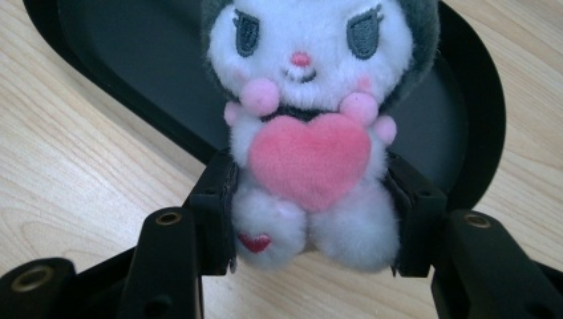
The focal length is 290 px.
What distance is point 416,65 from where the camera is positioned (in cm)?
6.8

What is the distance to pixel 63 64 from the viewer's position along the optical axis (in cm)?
18.2

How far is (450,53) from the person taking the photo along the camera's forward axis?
0.183 m

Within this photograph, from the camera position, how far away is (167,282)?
49 millimetres

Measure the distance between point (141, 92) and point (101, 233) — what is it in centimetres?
8.9

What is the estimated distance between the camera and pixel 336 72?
63mm

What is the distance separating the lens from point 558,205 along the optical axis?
0.615 ft

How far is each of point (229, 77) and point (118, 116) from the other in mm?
140

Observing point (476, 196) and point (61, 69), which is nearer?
point (476, 196)

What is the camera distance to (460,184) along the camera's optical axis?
176 millimetres

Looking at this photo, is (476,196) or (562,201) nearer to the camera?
(476,196)

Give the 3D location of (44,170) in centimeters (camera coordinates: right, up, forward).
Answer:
(-14.3, -0.7, 17.3)

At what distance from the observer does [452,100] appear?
18.7 centimetres

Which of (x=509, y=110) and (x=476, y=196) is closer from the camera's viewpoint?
(x=476, y=196)

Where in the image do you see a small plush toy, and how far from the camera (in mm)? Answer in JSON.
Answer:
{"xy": [306, 125], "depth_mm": 63}

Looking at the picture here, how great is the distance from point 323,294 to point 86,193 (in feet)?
0.508

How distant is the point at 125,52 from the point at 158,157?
0.071 metres

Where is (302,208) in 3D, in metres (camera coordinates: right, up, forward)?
(0.005, -0.011, 0.064)
